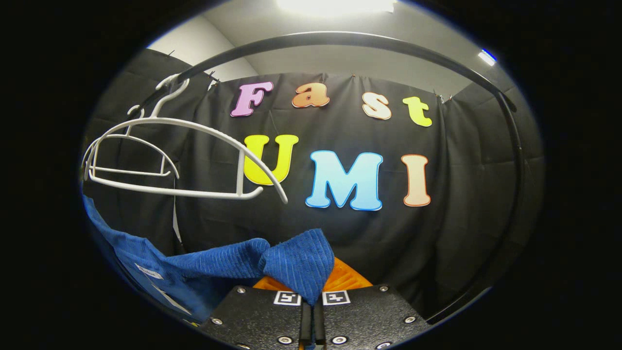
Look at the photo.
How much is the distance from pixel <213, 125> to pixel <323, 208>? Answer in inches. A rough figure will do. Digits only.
38

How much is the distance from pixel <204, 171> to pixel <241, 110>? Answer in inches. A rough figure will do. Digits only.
20

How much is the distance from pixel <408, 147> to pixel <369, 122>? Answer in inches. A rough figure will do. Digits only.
10

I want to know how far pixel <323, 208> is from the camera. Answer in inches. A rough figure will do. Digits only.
27

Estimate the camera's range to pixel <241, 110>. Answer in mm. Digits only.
858

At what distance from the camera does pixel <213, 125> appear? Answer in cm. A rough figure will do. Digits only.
87

